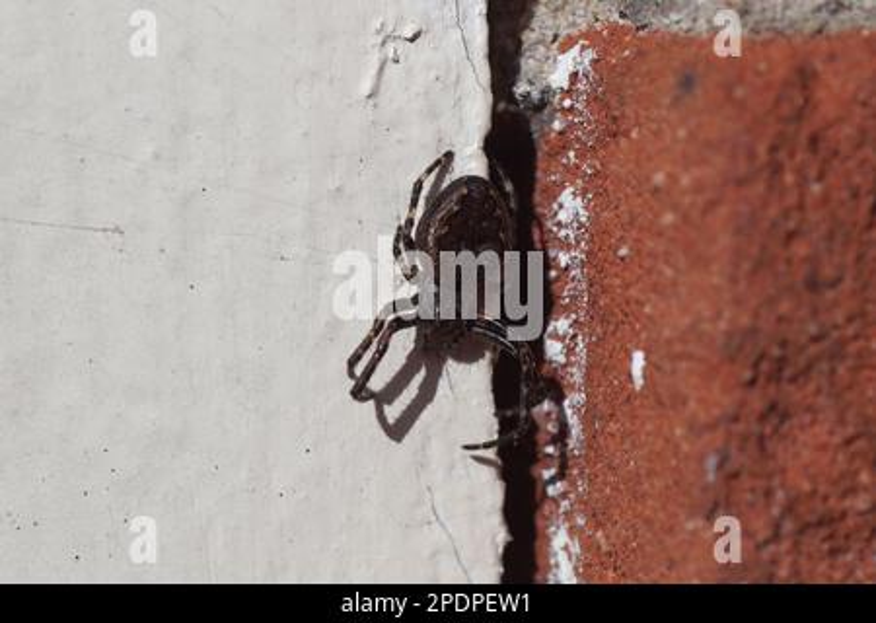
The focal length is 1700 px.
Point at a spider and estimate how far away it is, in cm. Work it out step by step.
Pixel: (437, 234)
Edges: (452, 152), (464, 448)
Span in the image = √((464 − 452)² + (448 − 152)²) = 296 px
True span ≈ 2.2 cm
Depth = focal length × true span / span in the image = 1700 × 2.2 / 296 = 12.6 cm
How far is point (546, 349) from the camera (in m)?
0.125
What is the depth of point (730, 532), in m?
0.102
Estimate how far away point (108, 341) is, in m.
0.120
